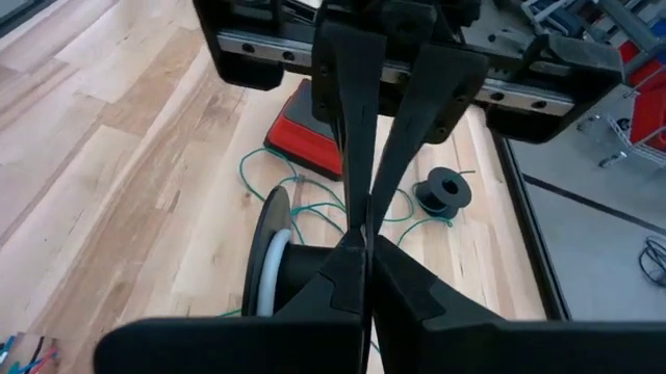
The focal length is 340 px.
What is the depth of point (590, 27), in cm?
323.0
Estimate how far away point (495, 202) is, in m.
0.538
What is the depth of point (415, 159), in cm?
52.4
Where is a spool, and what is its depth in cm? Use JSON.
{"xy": [442, 192], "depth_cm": 44.8}
